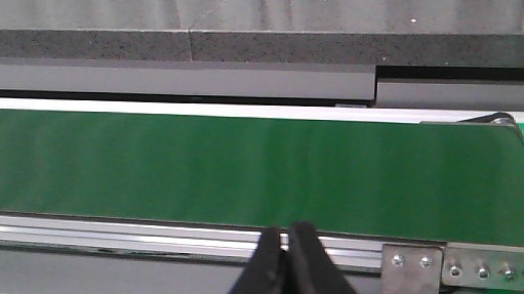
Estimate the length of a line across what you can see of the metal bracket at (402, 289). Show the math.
Real span ≈ 3.3 cm
Edge pixels: (381, 288), (438, 291)
Apparent span = sqrt((438 - 381)^2 + (291 - 288)^2) = 57 px
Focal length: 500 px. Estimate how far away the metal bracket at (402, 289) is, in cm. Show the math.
Distance from the camera = focal length * real span / apparent span = 500 * 3.3 / 57 = 28.9 cm
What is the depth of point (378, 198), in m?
0.328
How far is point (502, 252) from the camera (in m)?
0.278
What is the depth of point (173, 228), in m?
0.310
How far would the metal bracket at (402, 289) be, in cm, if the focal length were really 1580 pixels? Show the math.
Distance from the camera = focal length * real span / apparent span = 1580 * 3.3 / 57 = 91.5 cm
